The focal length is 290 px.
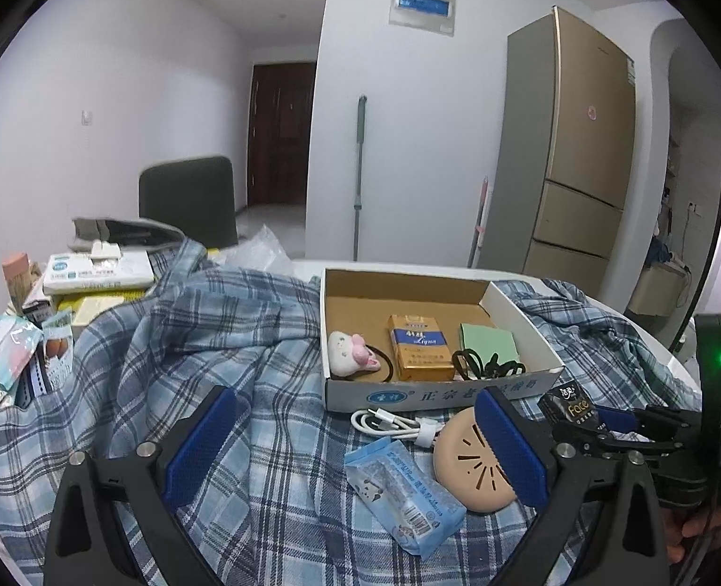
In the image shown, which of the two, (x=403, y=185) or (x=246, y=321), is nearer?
(x=246, y=321)

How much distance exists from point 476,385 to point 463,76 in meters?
1.507

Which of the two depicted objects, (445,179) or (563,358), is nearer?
(563,358)

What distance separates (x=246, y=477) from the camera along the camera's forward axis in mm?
155

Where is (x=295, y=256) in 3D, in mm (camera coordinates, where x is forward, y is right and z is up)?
(2478, -569, 323)

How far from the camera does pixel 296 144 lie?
138.66 inches

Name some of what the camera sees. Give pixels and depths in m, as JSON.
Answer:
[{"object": "blue packet", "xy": [404, 498], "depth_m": 0.136}]

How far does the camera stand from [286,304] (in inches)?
11.95

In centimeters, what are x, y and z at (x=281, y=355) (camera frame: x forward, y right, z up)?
(26.6, -7.6, -6.0)

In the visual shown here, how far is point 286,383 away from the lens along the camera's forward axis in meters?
0.245

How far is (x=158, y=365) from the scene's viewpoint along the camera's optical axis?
0.681 ft

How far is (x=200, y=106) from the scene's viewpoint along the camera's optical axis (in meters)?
2.038

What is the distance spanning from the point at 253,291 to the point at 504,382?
0.258 metres

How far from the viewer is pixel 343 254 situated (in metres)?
1.518

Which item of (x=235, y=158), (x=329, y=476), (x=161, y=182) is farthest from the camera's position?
(x=235, y=158)

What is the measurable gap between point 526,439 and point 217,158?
1.058m

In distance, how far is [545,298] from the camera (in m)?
0.413

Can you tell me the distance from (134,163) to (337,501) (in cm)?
220.3
